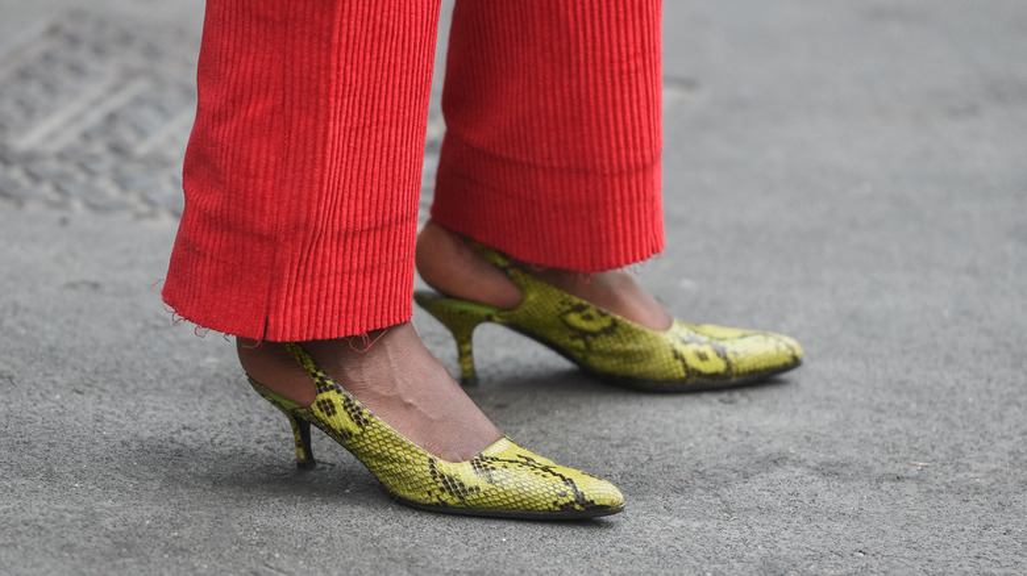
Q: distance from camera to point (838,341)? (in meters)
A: 1.21
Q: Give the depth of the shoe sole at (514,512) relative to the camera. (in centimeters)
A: 92
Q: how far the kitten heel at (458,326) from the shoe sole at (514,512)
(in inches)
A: 8
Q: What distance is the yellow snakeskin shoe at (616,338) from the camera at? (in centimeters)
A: 109
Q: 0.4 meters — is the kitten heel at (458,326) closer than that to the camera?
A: No.
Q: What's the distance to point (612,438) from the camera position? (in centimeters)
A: 104
